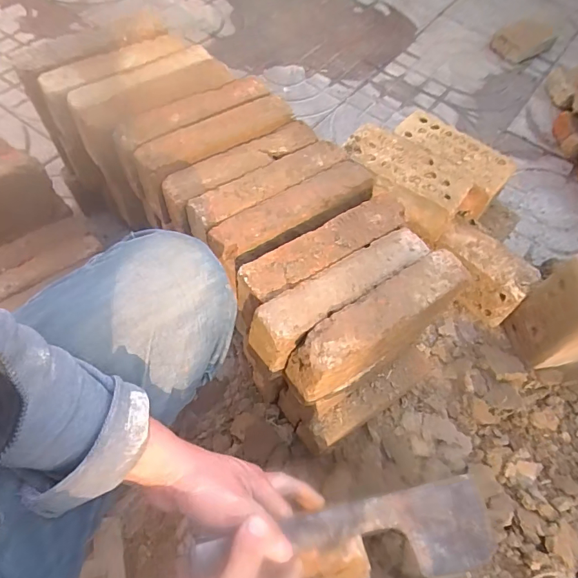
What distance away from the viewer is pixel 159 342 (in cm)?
37.2

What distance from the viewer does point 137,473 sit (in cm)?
34.0

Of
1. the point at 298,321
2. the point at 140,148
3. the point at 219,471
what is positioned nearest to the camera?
the point at 219,471

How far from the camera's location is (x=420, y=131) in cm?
93.4

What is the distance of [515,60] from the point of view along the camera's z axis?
1487 millimetres

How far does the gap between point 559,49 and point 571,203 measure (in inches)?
29.69

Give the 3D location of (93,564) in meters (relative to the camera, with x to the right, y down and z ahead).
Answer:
(-0.265, 0.373, 0.604)

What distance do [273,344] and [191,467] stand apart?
0.162m

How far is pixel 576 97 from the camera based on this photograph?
1254 millimetres

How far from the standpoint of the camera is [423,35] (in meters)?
1.565

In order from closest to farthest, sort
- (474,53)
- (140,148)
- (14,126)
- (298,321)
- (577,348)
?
(298,321), (140,148), (577,348), (14,126), (474,53)

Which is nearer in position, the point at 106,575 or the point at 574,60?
the point at 106,575

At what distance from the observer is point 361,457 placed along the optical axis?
2.374 ft

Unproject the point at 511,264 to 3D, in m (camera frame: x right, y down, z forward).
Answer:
(0.417, -0.047, 0.835)

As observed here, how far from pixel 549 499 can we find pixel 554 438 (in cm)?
10.5

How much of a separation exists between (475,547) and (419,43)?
1548 millimetres

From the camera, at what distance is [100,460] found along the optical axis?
1.006ft

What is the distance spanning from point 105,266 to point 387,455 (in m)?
0.559

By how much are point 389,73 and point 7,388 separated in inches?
57.90

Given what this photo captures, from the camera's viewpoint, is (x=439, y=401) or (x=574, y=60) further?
(x=574, y=60)

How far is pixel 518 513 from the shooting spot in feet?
2.219

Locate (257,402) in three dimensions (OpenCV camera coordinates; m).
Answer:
(-0.054, 0.192, 0.753)

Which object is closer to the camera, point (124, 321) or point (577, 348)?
point (124, 321)
